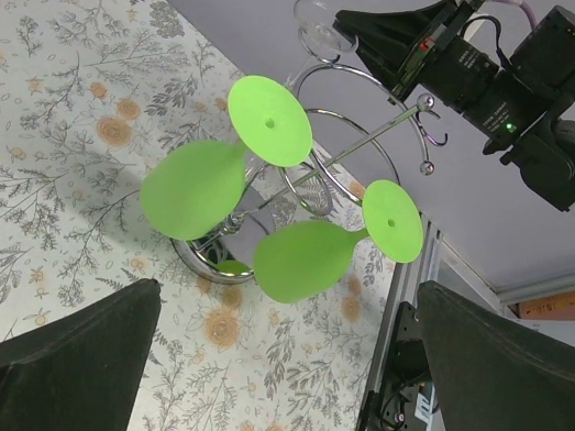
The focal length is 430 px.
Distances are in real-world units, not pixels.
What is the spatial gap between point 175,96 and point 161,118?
0.047 m

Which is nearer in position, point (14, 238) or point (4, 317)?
point (4, 317)

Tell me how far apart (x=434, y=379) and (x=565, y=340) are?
17.29 inches

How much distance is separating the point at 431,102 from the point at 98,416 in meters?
0.318

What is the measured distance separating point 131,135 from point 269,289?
25.5 centimetres

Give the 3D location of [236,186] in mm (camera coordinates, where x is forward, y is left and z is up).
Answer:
(378, 44, 25)

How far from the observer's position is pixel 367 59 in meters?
0.434

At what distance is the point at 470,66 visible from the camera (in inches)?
15.84

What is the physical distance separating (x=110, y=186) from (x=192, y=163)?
16.8cm

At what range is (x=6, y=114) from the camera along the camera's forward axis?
0.447 m

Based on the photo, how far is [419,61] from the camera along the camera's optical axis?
16.03 inches

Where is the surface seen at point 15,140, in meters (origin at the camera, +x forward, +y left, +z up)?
(0.443, 0.279, 0.077)

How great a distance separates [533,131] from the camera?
38.7 centimetres

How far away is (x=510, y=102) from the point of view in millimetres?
400

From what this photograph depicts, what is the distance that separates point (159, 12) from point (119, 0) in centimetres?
5.9

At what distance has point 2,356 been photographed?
0.266 ft

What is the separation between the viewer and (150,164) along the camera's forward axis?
0.527 m

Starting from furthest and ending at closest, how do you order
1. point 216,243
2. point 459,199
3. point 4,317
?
1. point 459,199
2. point 216,243
3. point 4,317

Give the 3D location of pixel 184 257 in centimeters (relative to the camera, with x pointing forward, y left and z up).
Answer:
(50.2, 12.1, -5.0)

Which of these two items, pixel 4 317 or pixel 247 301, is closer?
pixel 4 317

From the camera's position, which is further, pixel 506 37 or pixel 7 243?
pixel 506 37

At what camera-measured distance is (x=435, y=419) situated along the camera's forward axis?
664mm

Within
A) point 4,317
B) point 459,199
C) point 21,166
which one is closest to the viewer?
point 4,317
